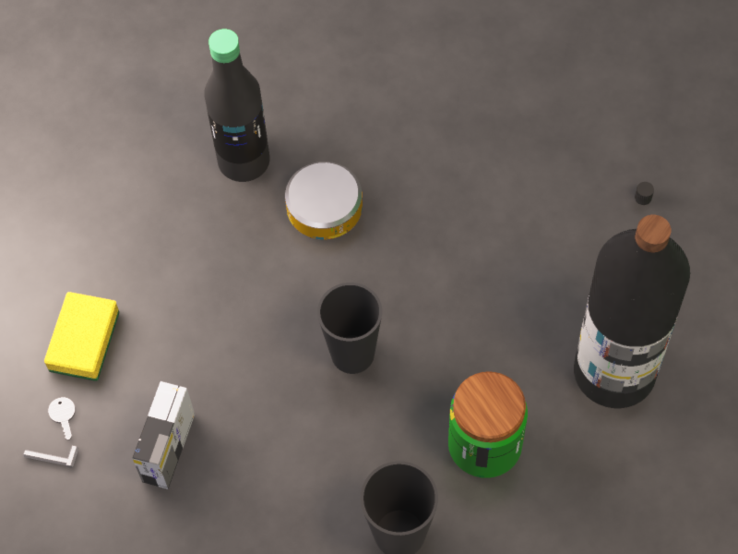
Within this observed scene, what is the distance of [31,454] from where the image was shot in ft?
5.61

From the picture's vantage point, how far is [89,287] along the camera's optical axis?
1.80 metres

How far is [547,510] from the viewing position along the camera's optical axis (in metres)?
1.68

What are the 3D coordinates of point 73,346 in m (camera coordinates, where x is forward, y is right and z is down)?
(1.744, -0.314, 0.074)

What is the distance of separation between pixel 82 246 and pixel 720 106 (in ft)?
2.44

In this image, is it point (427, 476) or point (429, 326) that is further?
point (429, 326)

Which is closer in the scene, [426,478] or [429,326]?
[426,478]

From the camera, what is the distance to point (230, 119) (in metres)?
1.75

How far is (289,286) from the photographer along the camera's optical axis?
5.908 ft

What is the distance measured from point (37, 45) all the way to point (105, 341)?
1.353ft

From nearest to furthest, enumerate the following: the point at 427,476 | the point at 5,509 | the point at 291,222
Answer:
the point at 427,476 → the point at 5,509 → the point at 291,222

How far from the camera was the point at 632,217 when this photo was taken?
6.007 ft

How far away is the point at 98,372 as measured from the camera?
1748 millimetres

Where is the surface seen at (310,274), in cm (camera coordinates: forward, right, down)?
(180.7, -6.4, -0.3)

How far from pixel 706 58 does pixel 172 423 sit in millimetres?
766

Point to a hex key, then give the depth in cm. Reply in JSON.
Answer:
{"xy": [53, 458], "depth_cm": 170.7}

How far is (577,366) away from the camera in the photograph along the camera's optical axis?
1721 millimetres

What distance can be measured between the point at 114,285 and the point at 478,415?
1.481ft

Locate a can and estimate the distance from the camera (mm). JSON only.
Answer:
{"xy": [324, 200], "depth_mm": 1809}
